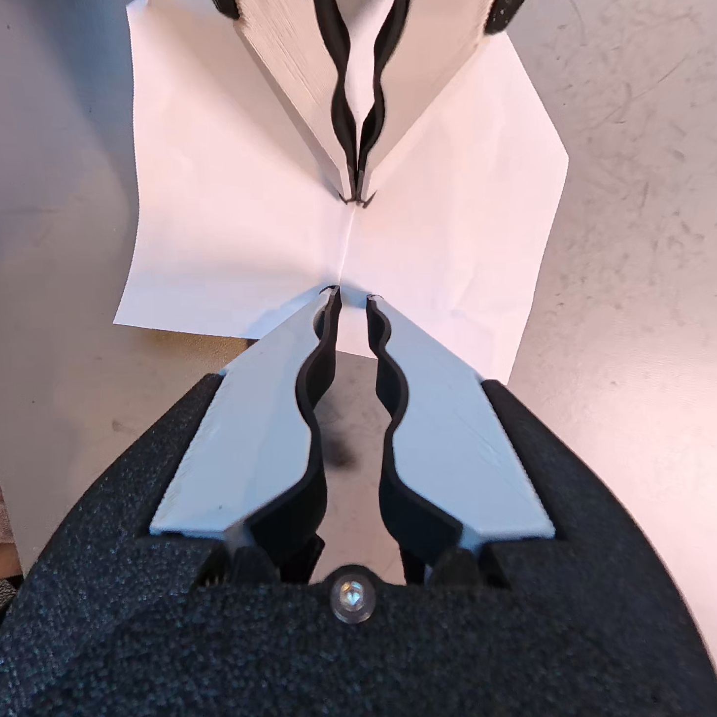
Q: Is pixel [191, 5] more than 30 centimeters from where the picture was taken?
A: No.
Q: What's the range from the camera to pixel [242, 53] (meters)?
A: It's about 0.138 meters away.
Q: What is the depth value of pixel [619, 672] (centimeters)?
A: Somewhere near 4.8 centimeters.
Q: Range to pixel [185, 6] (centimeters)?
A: Maybe 13.4 centimeters.
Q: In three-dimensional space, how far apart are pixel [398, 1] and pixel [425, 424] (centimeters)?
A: 9.6 centimeters or so.
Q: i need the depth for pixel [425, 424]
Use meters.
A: Close to 0.084 meters.
